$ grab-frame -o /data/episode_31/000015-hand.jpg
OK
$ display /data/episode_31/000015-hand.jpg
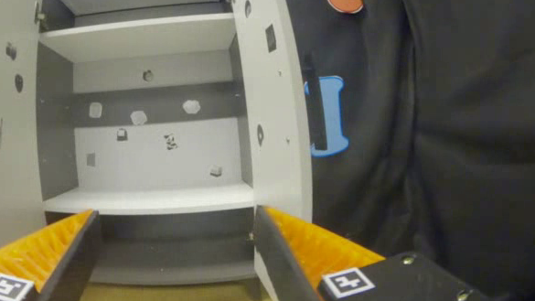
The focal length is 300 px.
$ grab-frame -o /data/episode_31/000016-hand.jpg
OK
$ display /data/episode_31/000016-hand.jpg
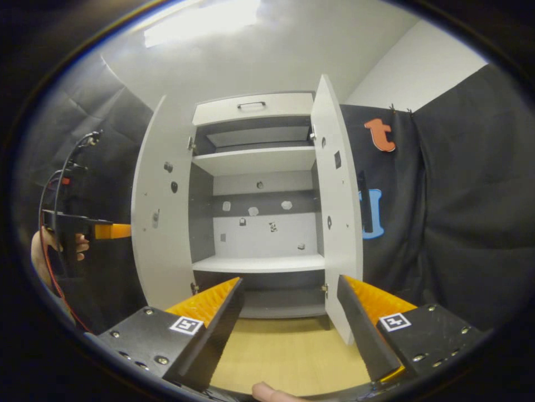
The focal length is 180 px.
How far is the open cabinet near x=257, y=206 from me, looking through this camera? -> I'd say 84.5 cm.
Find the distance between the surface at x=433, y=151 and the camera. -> It's roughly 65.5 cm from the lens.
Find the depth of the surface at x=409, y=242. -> 73.6 cm from the camera.
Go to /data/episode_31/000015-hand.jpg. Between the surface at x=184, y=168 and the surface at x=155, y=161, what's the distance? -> It's about 9.0 cm.
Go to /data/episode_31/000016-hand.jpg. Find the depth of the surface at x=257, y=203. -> Roughly 84.7 cm.
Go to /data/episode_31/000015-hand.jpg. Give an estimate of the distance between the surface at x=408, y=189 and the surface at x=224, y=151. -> Somewhere around 71.1 cm.
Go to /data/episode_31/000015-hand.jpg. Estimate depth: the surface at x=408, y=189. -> Approximately 102.1 cm.
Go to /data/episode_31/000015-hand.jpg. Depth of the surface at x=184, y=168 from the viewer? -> 83.8 cm or so.
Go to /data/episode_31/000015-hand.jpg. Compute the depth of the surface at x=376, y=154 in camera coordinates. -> Approximately 100.2 cm.
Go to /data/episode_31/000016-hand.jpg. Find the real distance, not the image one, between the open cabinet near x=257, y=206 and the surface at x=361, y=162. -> Looks like 60.5 cm.
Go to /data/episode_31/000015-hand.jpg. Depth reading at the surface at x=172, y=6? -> Close to 73.4 cm.
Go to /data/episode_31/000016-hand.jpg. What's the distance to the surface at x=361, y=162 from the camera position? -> Roughly 83.5 cm from the viewpoint.
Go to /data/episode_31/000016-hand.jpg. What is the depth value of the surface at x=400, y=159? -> Approximately 79.9 cm.
